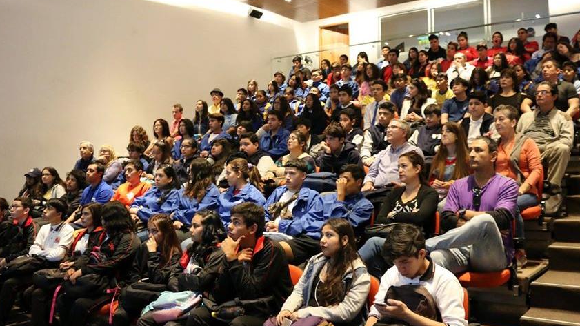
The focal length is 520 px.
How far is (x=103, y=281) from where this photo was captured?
4106 millimetres

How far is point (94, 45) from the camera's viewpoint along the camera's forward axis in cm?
903

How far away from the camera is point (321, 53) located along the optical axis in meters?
10.9

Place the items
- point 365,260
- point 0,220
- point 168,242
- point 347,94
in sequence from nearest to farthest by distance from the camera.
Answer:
point 365,260 < point 168,242 < point 0,220 < point 347,94

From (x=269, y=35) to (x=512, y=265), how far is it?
1004 centimetres

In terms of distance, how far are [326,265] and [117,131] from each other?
23.4 ft

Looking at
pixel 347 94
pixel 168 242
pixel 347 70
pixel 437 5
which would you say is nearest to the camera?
pixel 168 242

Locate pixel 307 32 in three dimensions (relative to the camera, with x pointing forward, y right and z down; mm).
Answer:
(13178, 452, -3283)

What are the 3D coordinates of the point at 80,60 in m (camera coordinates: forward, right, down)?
(8.82, -3.53, -1.73)

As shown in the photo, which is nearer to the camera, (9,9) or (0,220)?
(0,220)

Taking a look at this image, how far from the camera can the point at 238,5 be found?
1163 cm

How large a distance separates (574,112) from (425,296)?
369cm

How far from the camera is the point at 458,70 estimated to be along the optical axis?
7.87 m

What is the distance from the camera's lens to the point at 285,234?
3.96 metres

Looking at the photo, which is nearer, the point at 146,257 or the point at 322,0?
the point at 146,257

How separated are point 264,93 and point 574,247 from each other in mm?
6399

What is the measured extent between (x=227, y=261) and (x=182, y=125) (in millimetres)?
4551

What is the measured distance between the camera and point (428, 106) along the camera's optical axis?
553cm

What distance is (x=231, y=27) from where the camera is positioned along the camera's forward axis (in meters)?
11.5

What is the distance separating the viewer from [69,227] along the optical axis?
4961 millimetres

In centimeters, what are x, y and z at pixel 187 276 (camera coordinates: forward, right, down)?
(346, -68, 75)

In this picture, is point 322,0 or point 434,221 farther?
point 322,0

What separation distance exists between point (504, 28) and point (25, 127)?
782 cm
